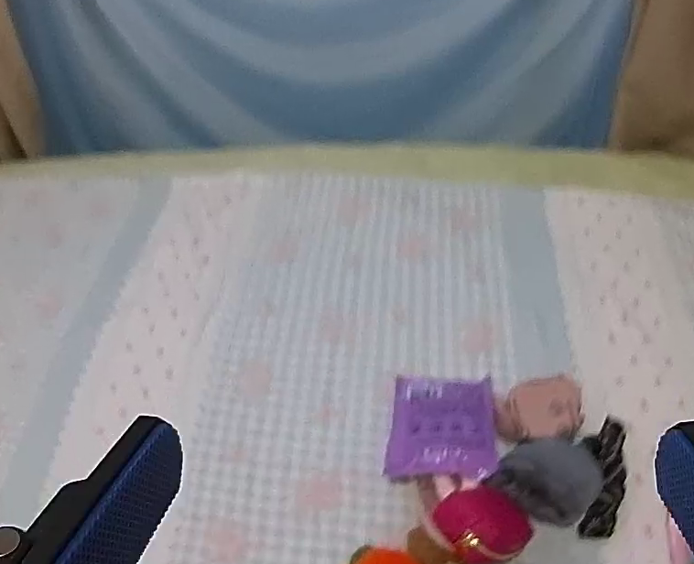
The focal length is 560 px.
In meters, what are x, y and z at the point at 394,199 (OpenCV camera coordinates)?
(0.081, -0.145, 0.968)

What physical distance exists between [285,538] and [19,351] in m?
0.51

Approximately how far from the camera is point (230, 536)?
0.52 m

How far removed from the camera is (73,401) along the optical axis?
0.67 m

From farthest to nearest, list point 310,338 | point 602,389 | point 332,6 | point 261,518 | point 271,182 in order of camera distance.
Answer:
point 271,182
point 332,6
point 310,338
point 602,389
point 261,518

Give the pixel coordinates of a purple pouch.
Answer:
[440, 425]

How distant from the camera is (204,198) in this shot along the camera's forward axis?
1.02 m

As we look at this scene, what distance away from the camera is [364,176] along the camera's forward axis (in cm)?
103.2

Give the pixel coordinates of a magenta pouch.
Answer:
[480,519]

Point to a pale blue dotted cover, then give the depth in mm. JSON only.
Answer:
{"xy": [146, 298], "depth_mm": 813}

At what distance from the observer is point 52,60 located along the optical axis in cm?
93.9

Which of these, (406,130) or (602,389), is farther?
(406,130)

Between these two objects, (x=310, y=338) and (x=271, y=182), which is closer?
(x=310, y=338)

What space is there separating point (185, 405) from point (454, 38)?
705 millimetres

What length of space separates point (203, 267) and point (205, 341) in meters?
0.16

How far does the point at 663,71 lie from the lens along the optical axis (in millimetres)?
692

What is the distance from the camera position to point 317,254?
86.4cm

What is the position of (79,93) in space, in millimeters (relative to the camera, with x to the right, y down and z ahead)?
(-543, -369, 979)

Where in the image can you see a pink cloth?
[539,405]

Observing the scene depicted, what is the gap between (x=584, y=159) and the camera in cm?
92.9

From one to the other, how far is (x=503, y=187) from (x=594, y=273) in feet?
0.84
